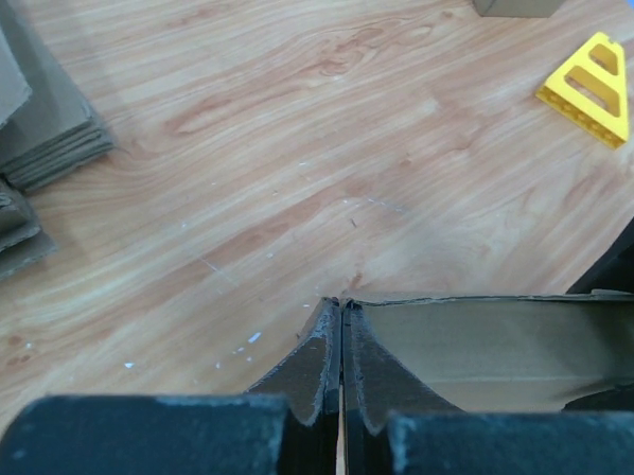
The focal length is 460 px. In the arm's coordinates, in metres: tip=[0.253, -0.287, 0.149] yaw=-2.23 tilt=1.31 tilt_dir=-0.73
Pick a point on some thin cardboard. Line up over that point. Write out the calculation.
Thin cardboard: pixel (512, 354)
Where the gripper would land: (279, 376)
Error right in the picture ~ 0.063 m
Error up in the picture ~ -0.009 m (measured in the arm's xy plane; from this camera angle, the point appears above the landing spot)
Picture right, in the arm's axes = (cos(yaw), sin(yaw)) = (cos(-2.23), sin(-2.23)) = (-0.612, -0.790)
Picture up, in the arm's axes = (-sin(yaw), cos(yaw)) = (0.790, -0.612)
Move = error right * picture right + error up * picture up = 0.063 * (-0.612, -0.790) + (-0.009) * (0.790, -0.612) = (-0.046, -0.044) m
New position = tip + move = (0.253, -0.287) + (-0.046, -0.044) = (0.207, -0.331) m
Distance to move = sqrt((-0.046)**2 + (-0.044)**2) = 0.064 m
Lined up before moving (within 0.02 m)? 0.064 >= 0.02, so no
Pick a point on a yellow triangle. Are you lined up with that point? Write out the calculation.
Yellow triangle: pixel (584, 89)
Where the gripper would land: (279, 376)
Error right in the picture ~ 0.283 m
Error up in the picture ~ 0.295 m
Picture right, in the arm's axes = (cos(yaw), sin(yaw)) = (cos(-2.23), sin(-2.23)) = (-0.612, -0.790)
Picture up, in the arm's axes = (-sin(yaw), cos(yaw)) = (0.790, -0.612)
Move = error right * picture right + error up * picture up = 0.283 * (-0.612, -0.790) + 0.295 * (0.790, -0.612) = (0.060, -0.404) m
New position = tip + move = (0.253, -0.287) + (0.060, -0.404) = (0.313, -0.691) m
Distance to move = sqrt(0.060**2 + (-0.404)**2) = 0.408 m
Lined up (within 0.02 m)? 0.408 >= 0.02, so no
